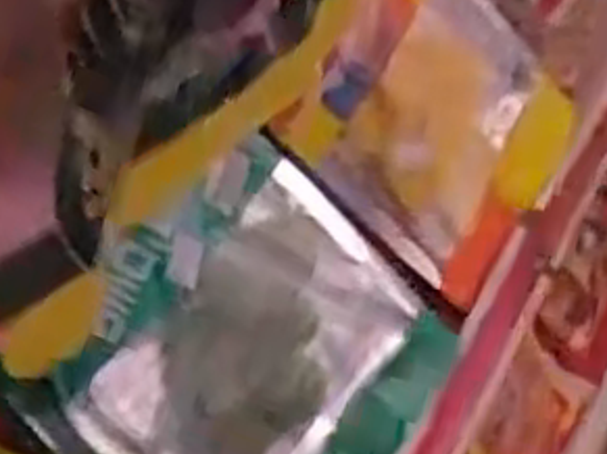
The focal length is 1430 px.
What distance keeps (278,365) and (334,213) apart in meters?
0.077

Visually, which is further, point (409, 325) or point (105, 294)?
point (409, 325)

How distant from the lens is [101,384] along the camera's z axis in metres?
0.552

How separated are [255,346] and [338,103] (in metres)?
0.135

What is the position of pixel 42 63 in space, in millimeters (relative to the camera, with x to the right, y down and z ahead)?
(-41, -26, 226)

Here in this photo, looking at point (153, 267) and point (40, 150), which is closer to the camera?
point (40, 150)

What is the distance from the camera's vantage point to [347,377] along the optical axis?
616 mm

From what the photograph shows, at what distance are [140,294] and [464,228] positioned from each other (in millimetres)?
206

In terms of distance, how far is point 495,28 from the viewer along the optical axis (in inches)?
30.86

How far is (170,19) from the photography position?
0.841 ft

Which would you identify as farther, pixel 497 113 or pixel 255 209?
pixel 497 113

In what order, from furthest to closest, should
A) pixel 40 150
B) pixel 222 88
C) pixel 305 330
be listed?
pixel 305 330, pixel 222 88, pixel 40 150

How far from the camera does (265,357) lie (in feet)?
2.003

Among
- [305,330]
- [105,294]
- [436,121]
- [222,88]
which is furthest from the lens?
[436,121]

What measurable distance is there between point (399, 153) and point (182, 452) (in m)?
0.207

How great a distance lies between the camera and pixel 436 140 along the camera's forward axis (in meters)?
0.715

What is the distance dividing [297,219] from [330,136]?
0.194 feet

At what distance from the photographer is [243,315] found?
60.4cm

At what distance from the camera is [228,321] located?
0.603 m

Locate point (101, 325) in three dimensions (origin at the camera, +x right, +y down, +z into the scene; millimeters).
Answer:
(-79, 39, 554)

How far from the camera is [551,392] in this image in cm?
110.8

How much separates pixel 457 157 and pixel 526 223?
0.053 metres

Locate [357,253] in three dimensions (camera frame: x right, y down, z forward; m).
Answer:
(0.024, 0.012, 0.647)
